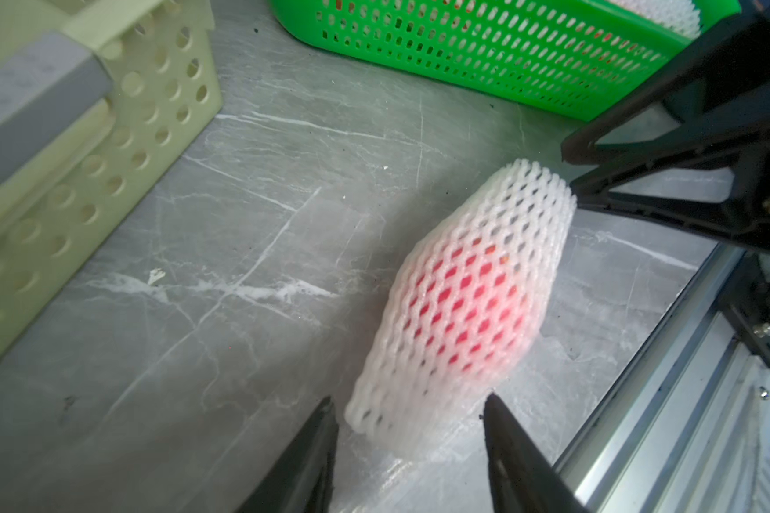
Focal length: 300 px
### Need to align with the green basket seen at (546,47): what's my horizontal and vertical correction?
right 9.6 centimeters and up 11.1 centimeters

### please estimate depth for the green basket
21.1 centimeters

